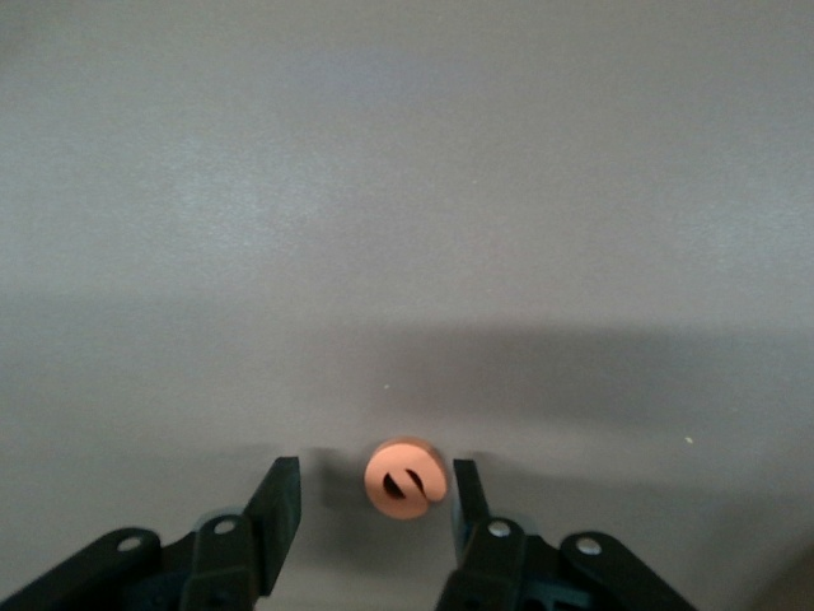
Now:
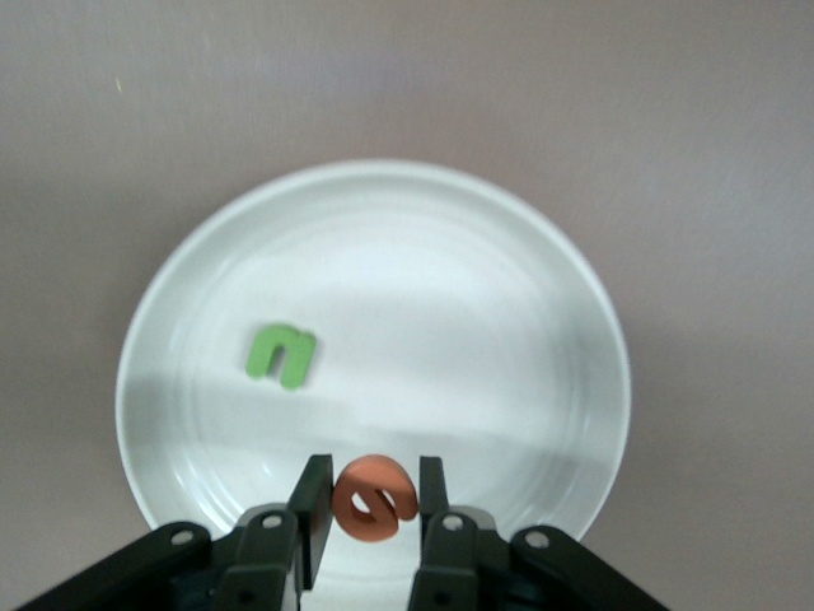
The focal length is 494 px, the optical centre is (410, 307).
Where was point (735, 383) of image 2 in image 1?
out of view
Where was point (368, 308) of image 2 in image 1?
out of view
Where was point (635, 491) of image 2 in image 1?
out of view
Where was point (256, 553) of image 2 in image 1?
on the gripper
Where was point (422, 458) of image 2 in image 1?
on the gripper
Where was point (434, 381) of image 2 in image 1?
out of view
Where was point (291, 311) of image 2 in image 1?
out of view
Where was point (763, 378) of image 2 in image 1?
out of view
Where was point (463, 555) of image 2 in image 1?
on the gripper
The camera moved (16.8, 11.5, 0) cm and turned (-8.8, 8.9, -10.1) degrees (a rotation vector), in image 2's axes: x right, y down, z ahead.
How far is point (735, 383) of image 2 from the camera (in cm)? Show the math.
In image 1: out of view, so can't triangulate
Depth ≈ 22.5 cm
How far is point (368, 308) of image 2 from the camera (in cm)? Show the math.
In image 1: out of view, so can't triangulate
Depth ≈ 20.1 cm
